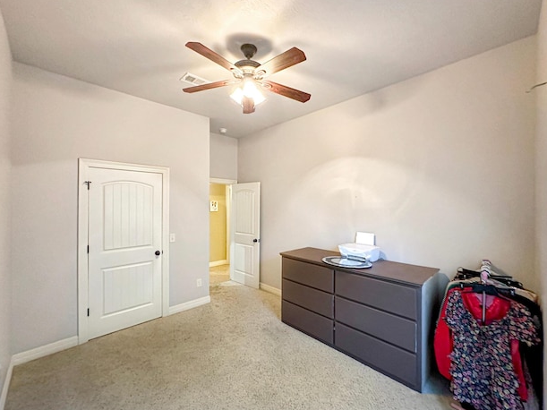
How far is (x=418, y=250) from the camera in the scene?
8.93ft

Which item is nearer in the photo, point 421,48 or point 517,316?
point 517,316

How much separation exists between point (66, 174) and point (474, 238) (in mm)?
4330

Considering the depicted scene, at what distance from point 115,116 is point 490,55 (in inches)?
162

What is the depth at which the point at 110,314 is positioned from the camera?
10.1 ft

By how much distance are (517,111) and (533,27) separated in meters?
0.64

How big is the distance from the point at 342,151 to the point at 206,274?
2834mm

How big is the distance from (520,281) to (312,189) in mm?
2486

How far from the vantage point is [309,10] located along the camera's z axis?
5.86 ft

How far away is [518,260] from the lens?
7.00 feet

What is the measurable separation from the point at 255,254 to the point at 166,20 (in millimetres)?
3714

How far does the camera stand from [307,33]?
6.70 ft

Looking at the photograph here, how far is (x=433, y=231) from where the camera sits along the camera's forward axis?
2612mm

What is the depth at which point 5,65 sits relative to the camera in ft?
6.97

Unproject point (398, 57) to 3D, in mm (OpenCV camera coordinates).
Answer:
(1223, -1438, 2374)

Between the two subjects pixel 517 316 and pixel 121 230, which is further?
pixel 121 230

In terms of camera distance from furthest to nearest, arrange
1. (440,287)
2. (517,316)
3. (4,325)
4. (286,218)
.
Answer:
(286,218) > (440,287) > (4,325) > (517,316)

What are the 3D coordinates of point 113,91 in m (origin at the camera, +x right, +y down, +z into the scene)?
(-2.02, -1.43, 3.12)

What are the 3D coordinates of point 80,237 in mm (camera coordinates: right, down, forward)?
(-2220, 374, 2865)

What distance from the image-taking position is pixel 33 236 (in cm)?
259

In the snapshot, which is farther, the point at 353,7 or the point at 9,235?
the point at 9,235

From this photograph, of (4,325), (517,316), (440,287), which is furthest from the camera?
(440,287)

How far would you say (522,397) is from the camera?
1671mm
